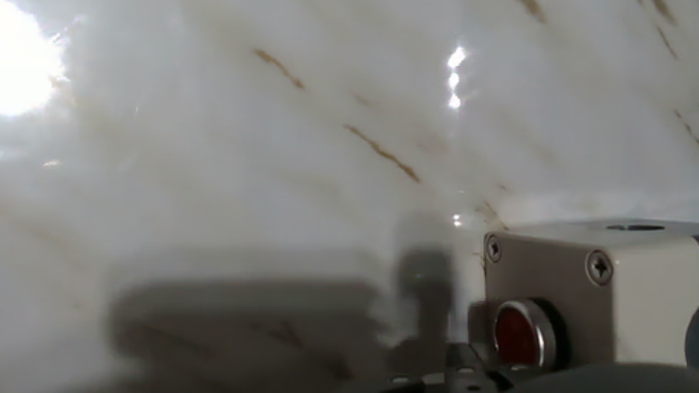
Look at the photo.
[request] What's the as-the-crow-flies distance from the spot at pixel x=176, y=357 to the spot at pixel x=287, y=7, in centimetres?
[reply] 13.2 cm
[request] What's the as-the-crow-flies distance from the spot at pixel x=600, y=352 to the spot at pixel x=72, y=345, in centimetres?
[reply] 17.4 cm
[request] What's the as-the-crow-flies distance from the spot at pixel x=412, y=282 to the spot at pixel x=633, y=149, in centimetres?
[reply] 13.1 cm
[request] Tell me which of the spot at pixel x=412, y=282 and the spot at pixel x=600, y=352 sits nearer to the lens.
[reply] the spot at pixel x=600, y=352
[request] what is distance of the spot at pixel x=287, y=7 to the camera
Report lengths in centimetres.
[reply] 23.2 cm
